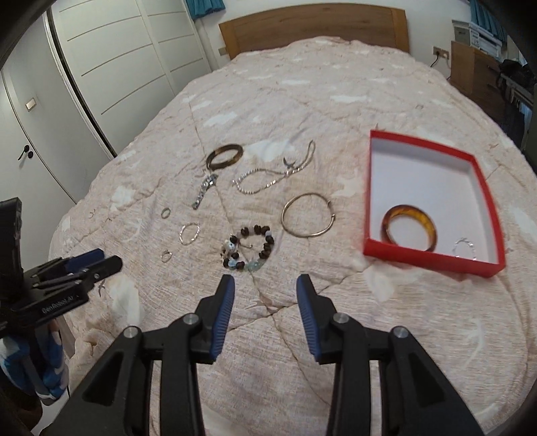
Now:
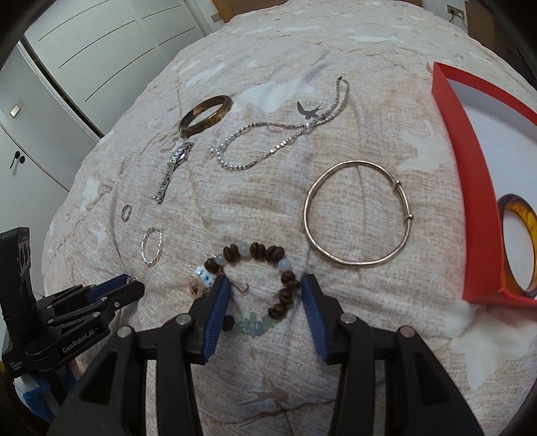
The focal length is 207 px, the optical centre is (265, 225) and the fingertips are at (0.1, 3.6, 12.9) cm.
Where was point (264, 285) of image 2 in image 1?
[259, 245]
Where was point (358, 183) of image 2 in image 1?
[310, 202]
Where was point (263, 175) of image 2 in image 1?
[262, 197]
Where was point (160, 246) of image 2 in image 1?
[198, 233]
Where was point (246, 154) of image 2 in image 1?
[253, 186]
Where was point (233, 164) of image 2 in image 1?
[246, 190]
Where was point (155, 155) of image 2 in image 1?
[191, 178]
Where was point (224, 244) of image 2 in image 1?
[241, 228]
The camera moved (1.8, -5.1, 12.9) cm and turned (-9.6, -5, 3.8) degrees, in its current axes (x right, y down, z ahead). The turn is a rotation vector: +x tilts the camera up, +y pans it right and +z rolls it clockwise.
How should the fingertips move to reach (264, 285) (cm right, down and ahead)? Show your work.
Match in image 1: (259, 245)
Lens distortion: small
Corrected for the turn = (259, 245) rotated by (9.6, 5, -3.8) degrees = (277, 210)
Disparity in y = 210 - 285 = -75 px
Pixels from centre = 210 - 225 = -15 px
Depth = (focal length · move down - pixels from centre · move ahead) / disparity = (207 · (-5.1) - (-15) · 12.9) / (-75) = (-1055.7 - (-193.5)) / (-75) = -862.2 / (-75) = 11.5 cm
Right of the camera = (x - centre x) · depth / focal length = (264 - 265) · 11.5 / 207 = -0.1 cm
Down from the camera = (y - centre y) · depth / focal length = (285 - 225) · 11.5 / 207 = 3.3 cm
Offset = (right, down, depth) - fingertips = (-0.1, 3.3, 11.5) - (0.1, 3.6, 12.9) = (-0.2, -0.3, -1.4) cm
Is that point where the fingertips would close? yes
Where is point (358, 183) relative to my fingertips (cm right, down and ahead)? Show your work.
Match in image 1: (310, 202)
Lens distortion: too large to triangulate
Estimated depth ≈ 11.5 cm
Right of the camera ≈ 5.7 cm
Down from the camera ≈ -2.6 cm
Offset = (right, down, depth) - fingertips = (5.7, -2.6, 11.5) - (0.1, 3.6, 12.9) = (5.6, -6.2, -1.4) cm
Is that point where the fingertips would close? no
